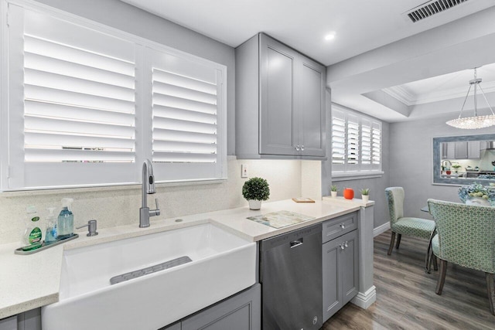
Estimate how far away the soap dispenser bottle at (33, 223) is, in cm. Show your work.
Opposite edges: (34, 206), (27, 245)
True span ≈ 20.3 cm
Apparent span = √((34 - 27)² + (245 - 206)²) = 40 px
Focal length ≈ 220 px
Depth = focal length · true span / apparent span = 220 · 20.3 / 40 = 111.7 cm
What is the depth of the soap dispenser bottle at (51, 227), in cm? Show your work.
Opposite edges: (53, 207), (50, 242)
True span ≈ 18.6 cm
Apparent span = √((53 - 50)² + (242 - 207)²) = 35 px
Depth = focal length · true span / apparent span = 220 · 18.6 / 35 = 116.9 cm
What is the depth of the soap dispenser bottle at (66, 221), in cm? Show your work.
Opposite edges: (65, 197), (65, 238)
True span ≈ 22.5 cm
Apparent span = 238 - 197 = 41 px
Depth = focal length · true span / apparent span = 220 · 22.5 / 41 = 120.7 cm
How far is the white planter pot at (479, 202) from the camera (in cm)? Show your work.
Opposite edges: (465, 202), (490, 203)
True span ≈ 30.6 cm
Apparent span = √((490 - 465)² + (203 - 202)²) = 25 px
Depth = focal length · true span / apparent span = 220 · 30.6 / 25 = 269.3 cm
